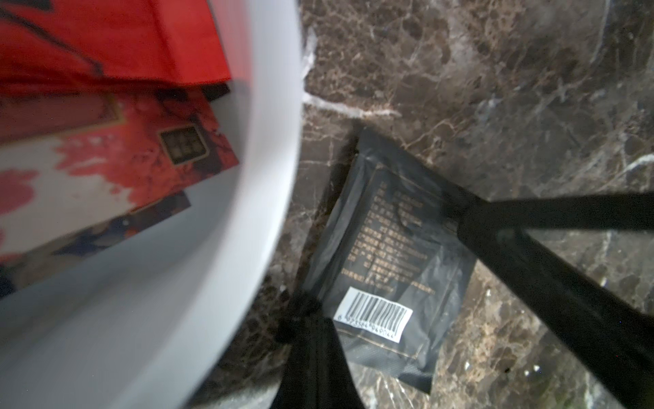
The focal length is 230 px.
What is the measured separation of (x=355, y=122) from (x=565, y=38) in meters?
0.137

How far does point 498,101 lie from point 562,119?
0.159 ft

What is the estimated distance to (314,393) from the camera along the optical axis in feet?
0.200

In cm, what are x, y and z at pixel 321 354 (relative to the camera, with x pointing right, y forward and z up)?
(0.0, 7.2, -4.6)

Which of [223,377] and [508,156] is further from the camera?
[508,156]

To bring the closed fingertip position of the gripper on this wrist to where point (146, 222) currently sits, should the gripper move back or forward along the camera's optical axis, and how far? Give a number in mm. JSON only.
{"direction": "back", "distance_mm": 17}

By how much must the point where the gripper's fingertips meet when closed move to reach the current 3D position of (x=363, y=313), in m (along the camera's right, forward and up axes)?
(0.019, 0.005, 0.003)

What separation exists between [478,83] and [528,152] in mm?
47

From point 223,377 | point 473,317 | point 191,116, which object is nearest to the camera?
point 191,116

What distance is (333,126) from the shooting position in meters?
0.096

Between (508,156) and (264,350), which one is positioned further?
(508,156)

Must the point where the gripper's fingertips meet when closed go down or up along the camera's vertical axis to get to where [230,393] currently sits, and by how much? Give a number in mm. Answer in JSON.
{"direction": "down", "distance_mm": 22}

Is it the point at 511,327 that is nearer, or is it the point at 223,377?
the point at 223,377

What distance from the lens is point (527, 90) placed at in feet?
0.402

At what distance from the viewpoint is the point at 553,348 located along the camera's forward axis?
0.139 meters

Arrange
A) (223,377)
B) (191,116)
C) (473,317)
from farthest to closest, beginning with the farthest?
(473,317) > (223,377) > (191,116)

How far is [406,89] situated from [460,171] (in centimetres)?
4.6

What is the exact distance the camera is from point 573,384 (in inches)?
5.72

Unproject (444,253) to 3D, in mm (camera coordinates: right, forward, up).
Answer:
(59, 110, -25)

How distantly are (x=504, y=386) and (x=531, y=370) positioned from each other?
2.1cm

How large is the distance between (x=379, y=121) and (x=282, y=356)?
0.335 feet

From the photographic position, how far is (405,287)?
0.346 feet

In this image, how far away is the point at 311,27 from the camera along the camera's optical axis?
91mm

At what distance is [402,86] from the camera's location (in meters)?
0.103

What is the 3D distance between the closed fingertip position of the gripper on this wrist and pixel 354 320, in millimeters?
15

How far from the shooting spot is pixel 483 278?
12.2 cm

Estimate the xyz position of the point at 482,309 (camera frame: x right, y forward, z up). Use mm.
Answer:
(87, 123, -56)
